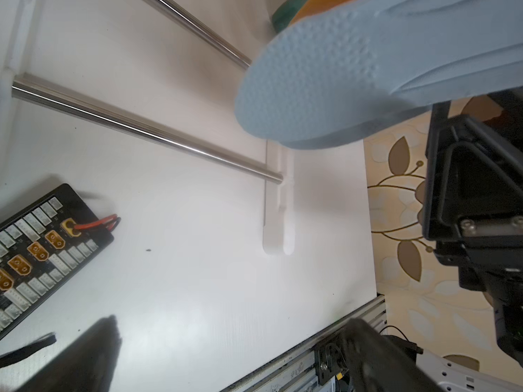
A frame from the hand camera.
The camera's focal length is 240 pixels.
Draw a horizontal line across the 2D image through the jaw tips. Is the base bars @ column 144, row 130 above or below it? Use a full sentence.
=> In the 2D image, the base bars @ column 144, row 130 is above the jaw tips.
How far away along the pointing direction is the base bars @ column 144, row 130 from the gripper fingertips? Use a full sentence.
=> Projected onto the approach axis, the distance from the fingertips to the base bars @ column 144, row 130 comes to 22.3 centimetres.
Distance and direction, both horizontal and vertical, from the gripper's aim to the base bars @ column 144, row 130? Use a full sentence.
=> The gripper is lined up with the base bars @ column 144, row 130 once it moves 10.6 centimetres left and 2.8 centimetres up.
